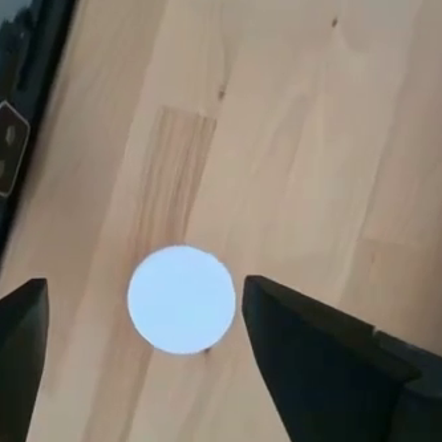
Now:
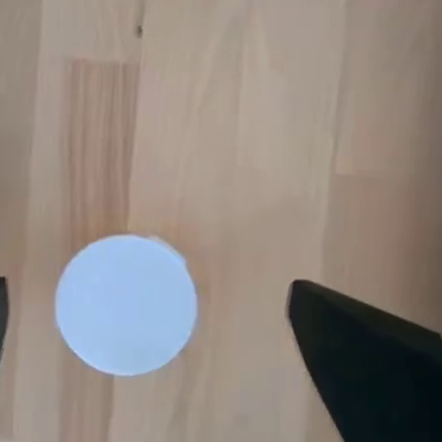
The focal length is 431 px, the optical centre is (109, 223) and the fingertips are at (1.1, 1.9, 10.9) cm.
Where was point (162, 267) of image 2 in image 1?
[214, 275]
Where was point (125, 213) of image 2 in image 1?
[183, 235]
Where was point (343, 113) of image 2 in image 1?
[378, 189]
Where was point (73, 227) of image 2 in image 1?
[138, 238]
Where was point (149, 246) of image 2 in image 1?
[207, 257]
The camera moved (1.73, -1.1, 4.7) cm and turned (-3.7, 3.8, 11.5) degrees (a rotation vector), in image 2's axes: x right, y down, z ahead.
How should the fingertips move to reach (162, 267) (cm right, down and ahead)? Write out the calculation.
Match in image 1: (214, 275)
Lens distortion: small
With the camera's turn undone = (214, 275) rotated by (3.7, -3.8, -11.5) degrees = (189, 228)
Disparity in y = 228 - 267 = -39 px
Pixels from centre = 228 - 223 = 5 px
Depth = (focal length * move down - pixels from centre * move ahead) / disparity = (431 * (-1.1) - 5 * 4.7) / (-39) = (-474.1 - 23.5) / (-39) = -497.6 / (-39) = 12.8 cm
Right of the camera = (x - centre x) * depth / focal length = (162 - 109) * 12.8 / 431 = 1.6 cm
Down from the camera = (y - centre y) * depth / focal length = (267 - 223) * 12.8 / 431 = 1.3 cm
Offset = (right, down, depth) - fingertips = (1.6, 1.3, 12.8) - (1.1, 1.9, 10.9) = (0.5, -0.6, 1.9) cm
Would closing now pinch that exact spot? no
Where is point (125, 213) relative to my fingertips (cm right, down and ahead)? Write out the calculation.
Match in image 1: (183, 235)
Lens distortion: small
With the camera's turn undone = (183, 235) rotated by (3.7, -3.8, -11.5) degrees = (152, 195)
Disparity in x = 152 - 125 = 27 px
Pixels from centre = 152 - 109 = 43 px
Depth = (focal length * move right - pixels from centre * move ahead) / disparity = (431 * 1.73 - 43 * 4.7) / 27 = (745.63 - 202.1) / 27 = 543.53 / 27 = 20.1 cm
Right of the camera = (x - centre x) * depth / focal length = (125 - 109) * 20.1 / 431 = 0.7 cm
Down from the camera = (y - centre y) * depth / focal length = (213 - 223) * 20.1 / 431 = -0.5 cm
Offset = (right, down, depth) - fingertips = (0.7, -0.5, 20.1) - (1.1, 1.9, 10.9) = (-0.4, -2.4, 9.2) cm
Would closing now pinch that exact spot? no
